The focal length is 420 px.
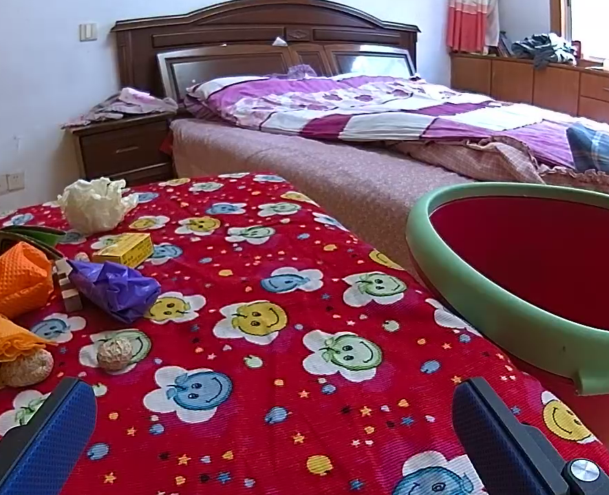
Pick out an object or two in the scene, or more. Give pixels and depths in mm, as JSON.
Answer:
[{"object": "small yellow box", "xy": [124, 248], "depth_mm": 279}, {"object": "bed", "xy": [424, 122], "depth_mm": 986}]

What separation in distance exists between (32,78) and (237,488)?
6.919 feet

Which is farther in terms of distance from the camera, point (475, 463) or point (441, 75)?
point (441, 75)

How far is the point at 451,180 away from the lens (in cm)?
84.4

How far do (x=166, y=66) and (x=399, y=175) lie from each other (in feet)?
4.877

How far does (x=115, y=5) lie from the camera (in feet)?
5.555

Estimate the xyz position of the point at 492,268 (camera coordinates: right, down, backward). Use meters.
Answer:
(0.182, 0.019, -0.383)

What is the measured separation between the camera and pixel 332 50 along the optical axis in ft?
7.912

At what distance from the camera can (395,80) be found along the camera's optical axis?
2.399 m

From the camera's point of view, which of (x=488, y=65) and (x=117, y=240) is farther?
(x=488, y=65)

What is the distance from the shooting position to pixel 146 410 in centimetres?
16.1

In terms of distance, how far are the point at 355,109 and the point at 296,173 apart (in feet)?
2.476

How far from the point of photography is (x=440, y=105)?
1.695m

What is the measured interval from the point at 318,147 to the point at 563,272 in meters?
0.870

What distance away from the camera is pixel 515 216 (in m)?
0.370

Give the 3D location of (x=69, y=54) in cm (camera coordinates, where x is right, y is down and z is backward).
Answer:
(-110.3, -93.0, -165.0)

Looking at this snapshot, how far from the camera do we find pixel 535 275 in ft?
1.244

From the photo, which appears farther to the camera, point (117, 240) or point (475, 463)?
point (117, 240)
